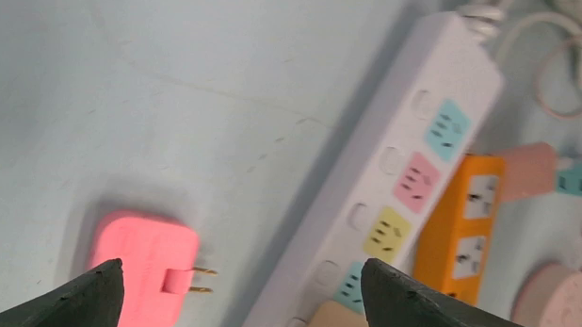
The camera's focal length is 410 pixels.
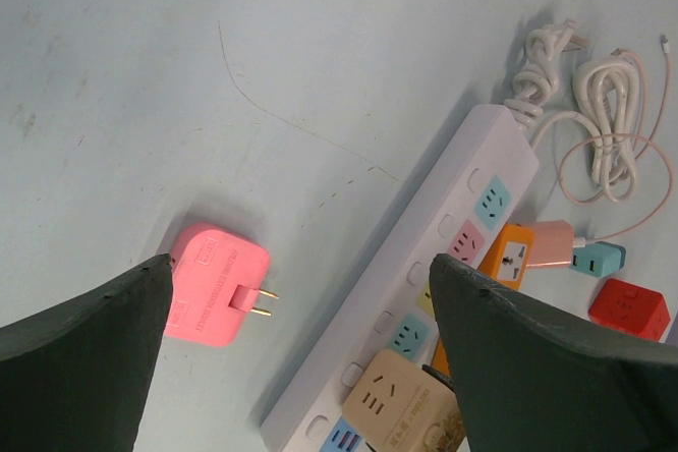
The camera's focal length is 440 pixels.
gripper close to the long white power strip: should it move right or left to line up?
Right
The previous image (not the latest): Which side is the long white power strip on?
Right
